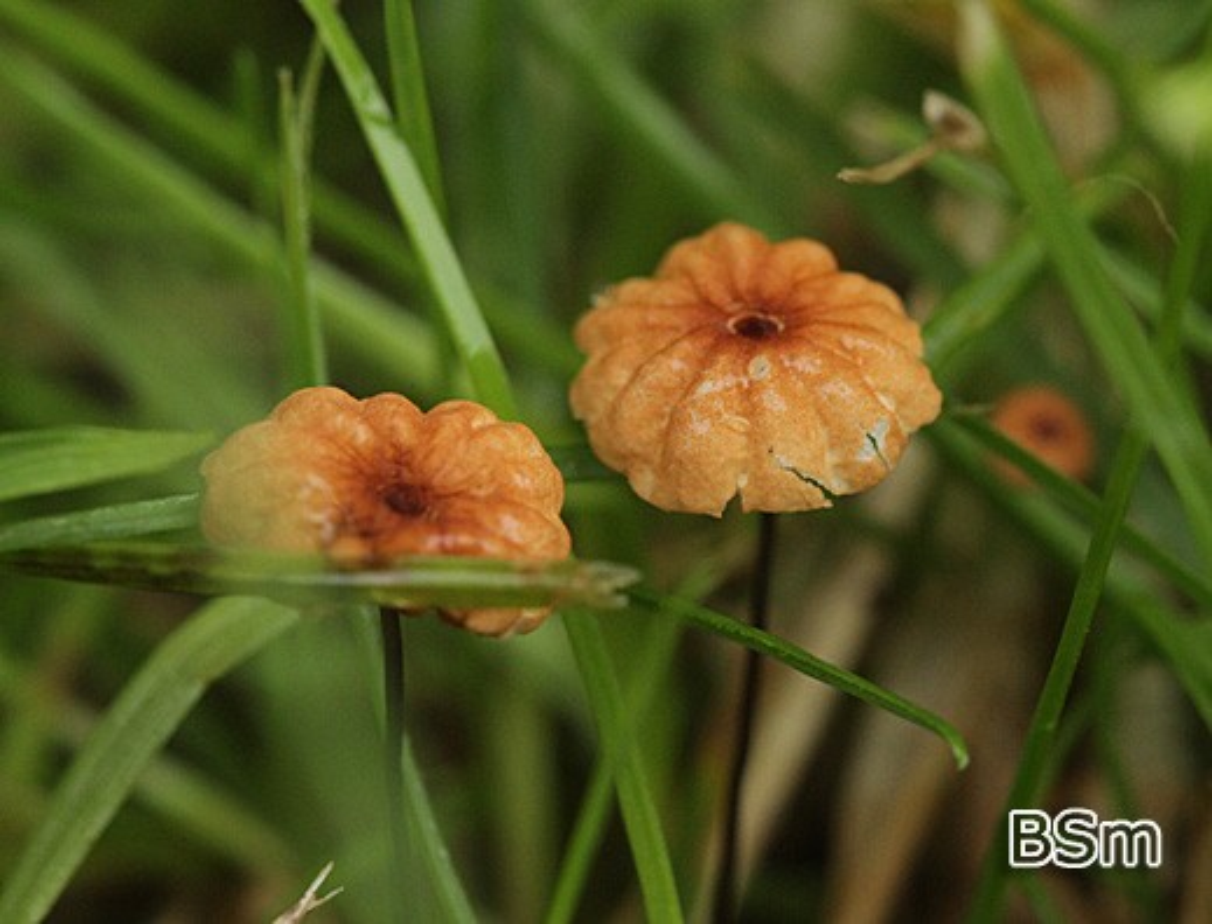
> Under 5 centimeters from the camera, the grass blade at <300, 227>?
No.
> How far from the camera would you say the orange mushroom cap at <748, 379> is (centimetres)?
~10.4 centimeters.
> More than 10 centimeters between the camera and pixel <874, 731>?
Yes.
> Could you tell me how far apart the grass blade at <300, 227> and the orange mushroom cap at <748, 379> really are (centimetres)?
~2.2 centimeters.
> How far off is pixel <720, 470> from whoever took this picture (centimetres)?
~10.3 centimeters.
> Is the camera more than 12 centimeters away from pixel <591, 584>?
No.
